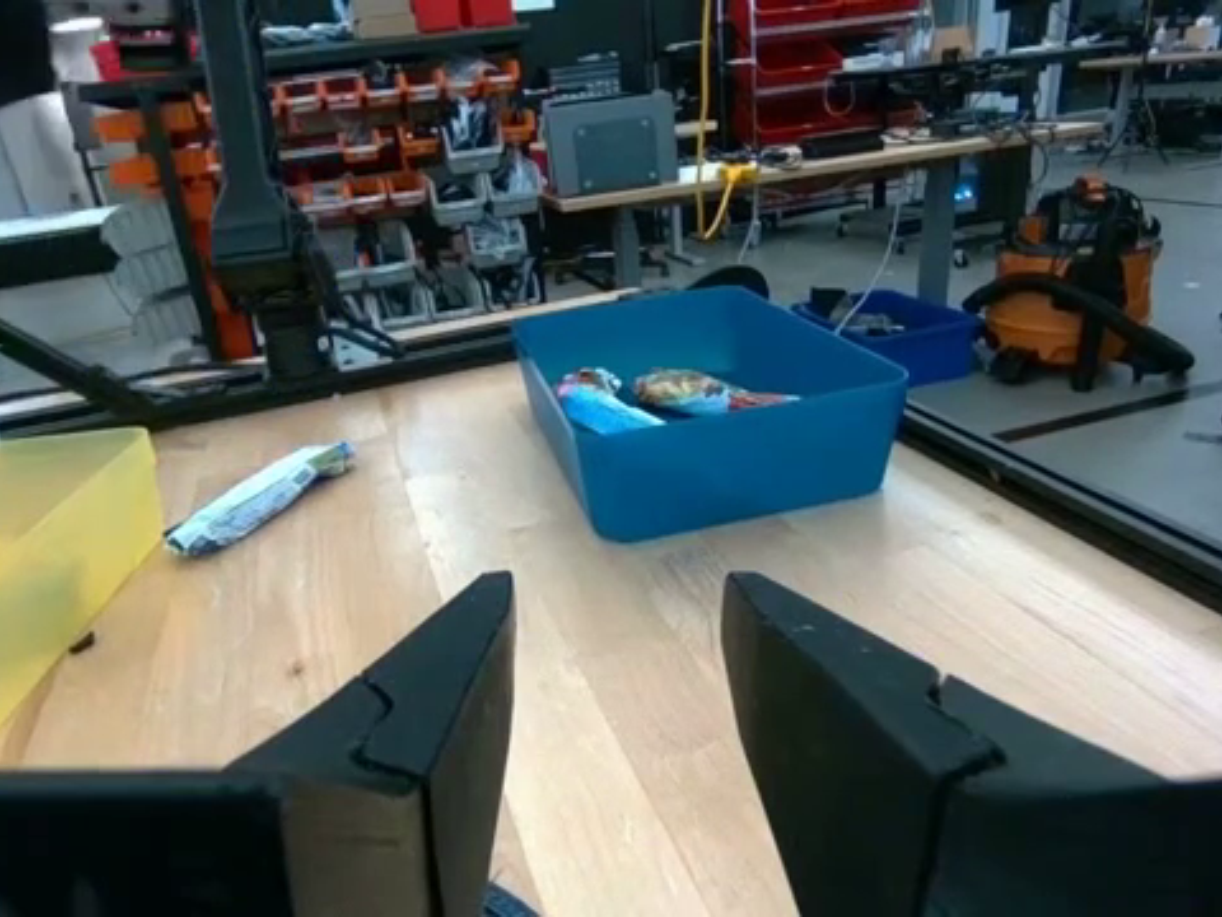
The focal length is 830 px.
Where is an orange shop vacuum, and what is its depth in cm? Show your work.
Location: (1065, 301)
Edges: (1043, 197), (1092, 385)
Span in the image = sqrt((1092 - 1043)**2 + (385 - 197)**2) = 194 px
Actual span ~ 56.6 cm
Distance from the camera = focal length * actual span / span in the image = 830 * 56.6 / 194 = 242.2 cm
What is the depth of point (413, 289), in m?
2.162
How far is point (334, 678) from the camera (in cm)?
37.7
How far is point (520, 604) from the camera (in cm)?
41.2
